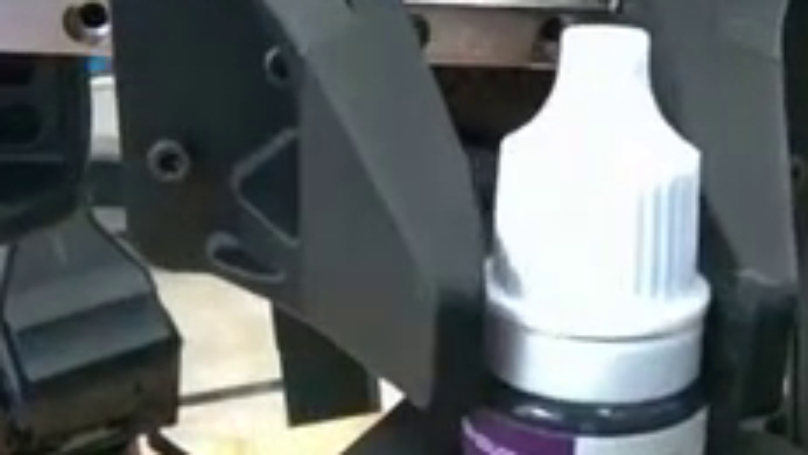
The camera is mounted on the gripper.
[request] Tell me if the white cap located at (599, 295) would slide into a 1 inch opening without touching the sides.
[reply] Yes
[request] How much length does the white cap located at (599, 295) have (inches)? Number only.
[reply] 1.0
